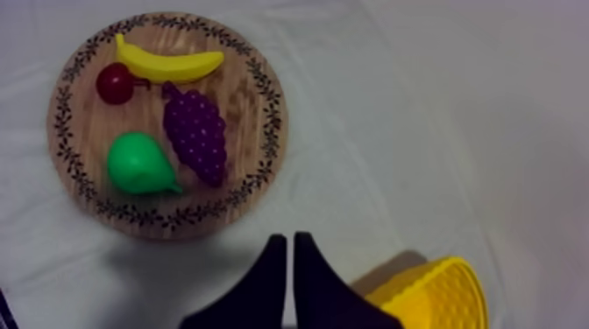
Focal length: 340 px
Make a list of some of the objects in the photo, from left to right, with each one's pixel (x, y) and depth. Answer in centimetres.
red toy cherry: [115, 84], 33.3 cm
green toy pear: [136, 164], 30.4 cm
yellow toy banana: [141, 63], 35.5 cm
purple toy grapes: [195, 128], 34.8 cm
round wooden board: [247, 91], 43.2 cm
yellow plastic basket: [443, 293], 43.8 cm

